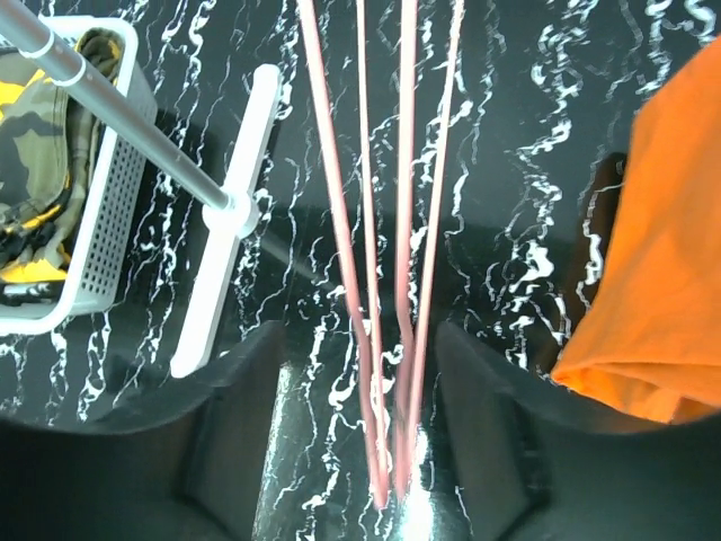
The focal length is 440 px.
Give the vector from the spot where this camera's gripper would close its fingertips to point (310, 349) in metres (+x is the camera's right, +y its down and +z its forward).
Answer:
(-0.056, 0.059, 0.315)

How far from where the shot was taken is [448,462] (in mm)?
417

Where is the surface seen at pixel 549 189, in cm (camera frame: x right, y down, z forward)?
(19.3, -9.0, 46.0)

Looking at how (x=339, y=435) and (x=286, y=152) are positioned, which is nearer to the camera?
(x=339, y=435)

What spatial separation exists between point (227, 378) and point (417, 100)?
0.48 metres

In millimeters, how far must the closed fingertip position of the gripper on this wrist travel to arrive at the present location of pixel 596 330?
258

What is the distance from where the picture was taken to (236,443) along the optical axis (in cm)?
9.4

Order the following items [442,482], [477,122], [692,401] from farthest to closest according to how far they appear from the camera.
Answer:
[477,122], [442,482], [692,401]

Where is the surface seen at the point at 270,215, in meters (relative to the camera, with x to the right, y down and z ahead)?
(-0.108, -0.068, 0.508)

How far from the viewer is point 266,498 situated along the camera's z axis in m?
0.44

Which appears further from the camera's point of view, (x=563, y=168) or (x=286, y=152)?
(x=286, y=152)

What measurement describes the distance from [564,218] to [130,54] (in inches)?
19.18

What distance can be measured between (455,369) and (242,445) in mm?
59

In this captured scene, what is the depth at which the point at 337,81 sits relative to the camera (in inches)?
21.05

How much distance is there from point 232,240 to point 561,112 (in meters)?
0.39

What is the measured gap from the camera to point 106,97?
28.9 centimetres

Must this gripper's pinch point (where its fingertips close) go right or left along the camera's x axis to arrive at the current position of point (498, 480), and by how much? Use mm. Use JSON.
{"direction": "right", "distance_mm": 27}

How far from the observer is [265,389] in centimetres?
12.4

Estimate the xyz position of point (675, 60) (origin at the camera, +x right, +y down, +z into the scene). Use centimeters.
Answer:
(33.4, -23.1, 46.9)

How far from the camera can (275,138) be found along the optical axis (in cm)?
53.1

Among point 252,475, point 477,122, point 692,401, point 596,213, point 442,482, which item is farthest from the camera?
point 477,122

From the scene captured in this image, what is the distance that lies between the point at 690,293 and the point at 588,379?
150 millimetres

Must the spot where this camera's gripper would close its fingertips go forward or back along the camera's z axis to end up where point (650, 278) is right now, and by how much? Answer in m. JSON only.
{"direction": "forward", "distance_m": 0.155}

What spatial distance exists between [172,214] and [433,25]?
0.39 meters

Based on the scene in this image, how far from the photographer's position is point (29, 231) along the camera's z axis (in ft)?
1.34

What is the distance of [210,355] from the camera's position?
480mm
